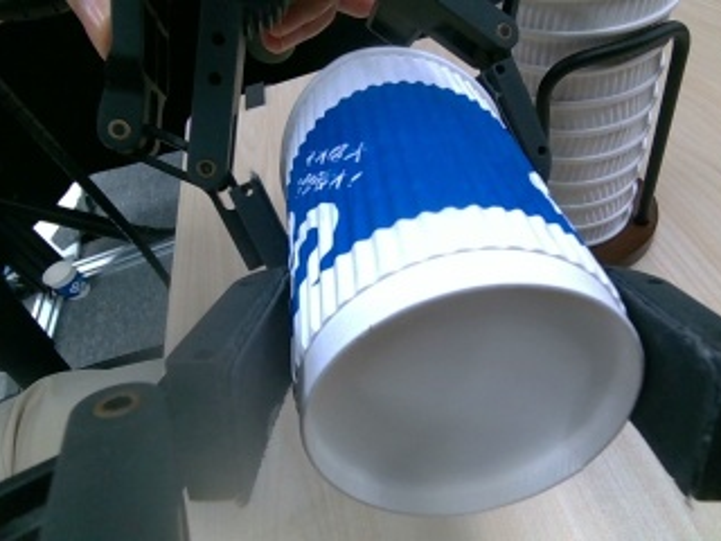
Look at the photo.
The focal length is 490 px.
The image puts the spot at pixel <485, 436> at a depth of eight centimetres.
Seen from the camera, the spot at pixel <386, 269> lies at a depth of seven centimetres.
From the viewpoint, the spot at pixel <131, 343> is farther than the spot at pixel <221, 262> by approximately ninety centimetres.
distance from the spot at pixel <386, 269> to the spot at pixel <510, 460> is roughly four centimetres
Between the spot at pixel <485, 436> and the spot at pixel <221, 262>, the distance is thirty centimetres.
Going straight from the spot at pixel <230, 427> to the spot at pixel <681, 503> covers twenty centimetres.
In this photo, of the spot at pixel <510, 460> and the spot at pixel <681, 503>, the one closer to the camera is the spot at pixel <510, 460>.
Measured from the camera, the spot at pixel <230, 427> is seven centimetres away.
